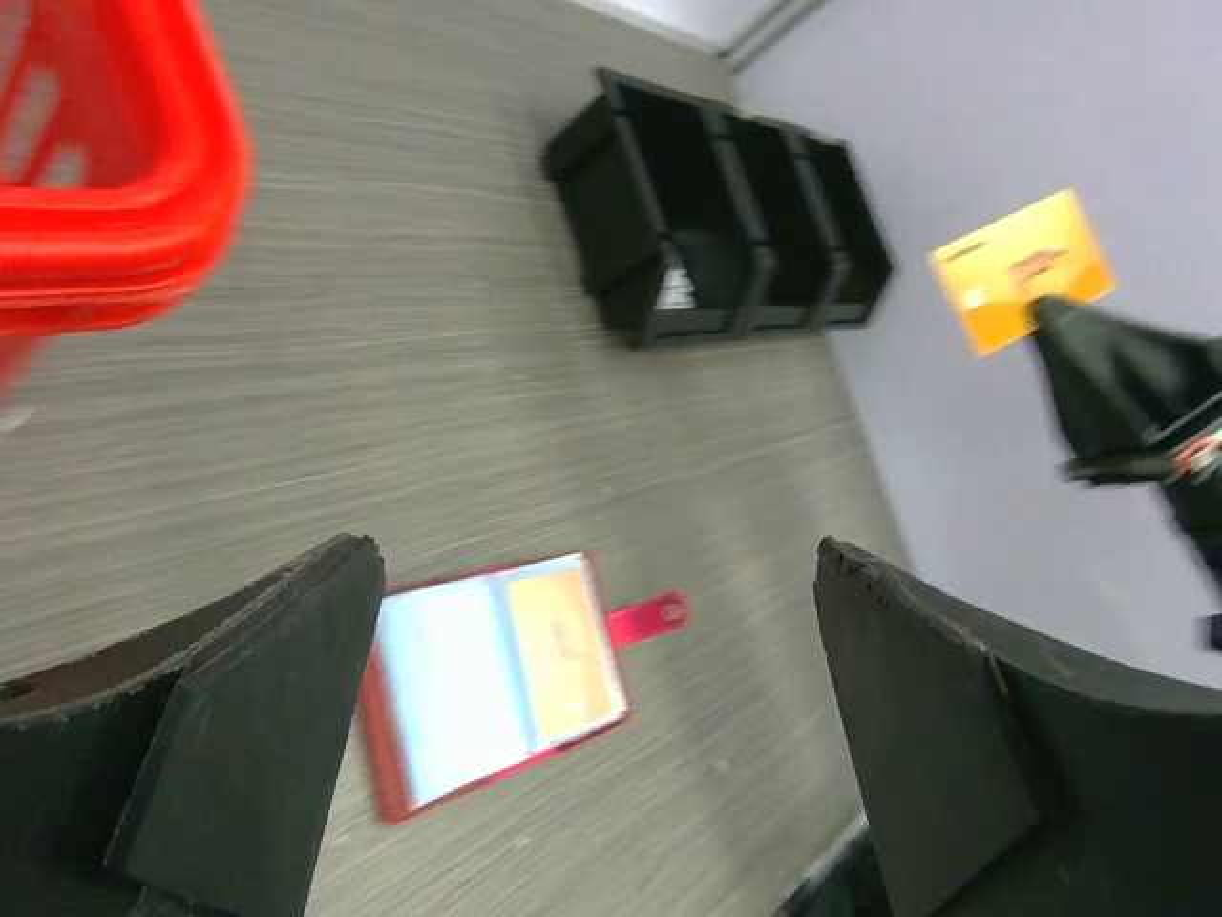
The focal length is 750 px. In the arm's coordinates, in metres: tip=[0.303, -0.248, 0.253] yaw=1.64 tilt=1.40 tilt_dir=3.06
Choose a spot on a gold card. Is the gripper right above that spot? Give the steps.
Gold card: pixel (1041, 249)
Where the gripper would land: (220, 699)
Gap right in the picture ≈ 0.238 m
Gap up in the picture ≈ 0.195 m
Picture right, in the arm's axes = (cos(yaw), sin(yaw)) = (cos(1.64), sin(1.64)) = (-0.069, 0.998)
Picture up, in the arm's axes = (-sin(yaw), cos(yaw)) = (-0.998, -0.069)
Move = gap right · picture right + gap up · picture up = 0.238 · (-0.069, 0.998) + 0.195 · (-0.998, -0.069) = (-0.211, 0.224) m
New position = tip + move = (0.303, -0.248) + (-0.211, 0.224) = (0.092, -0.024) m
Length of the move = √((-0.211)² + 0.224²) = 0.308 m
Lined up (within 0.02 m)? 0.308 ≥ 0.02, so no
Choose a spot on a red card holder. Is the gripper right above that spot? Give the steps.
Red card holder: pixel (659, 616)
Where the gripper would land: (220, 699)
Gap right in the picture ≈ 0.229 m
Gap up in the picture ≈ 0.070 m
Picture right, in the arm's axes = (cos(yaw), sin(yaw)) = (cos(1.64), sin(1.64)) = (-0.069, 0.998)
Picture up, in the arm's axes = (-sin(yaw), cos(yaw)) = (-0.998, -0.069)
Move = gap right · picture right + gap up · picture up = 0.229 · (-0.069, 0.998) + 0.070 · (-0.998, -0.069) = (-0.086, 0.224) m
New position = tip + move = (0.303, -0.248) + (-0.086, 0.224) = (0.217, -0.024) m
Length of the move = √((-0.086)² + 0.224²) = 0.240 m
Lined up (within 0.02 m)? 0.240 ≥ 0.02, so no
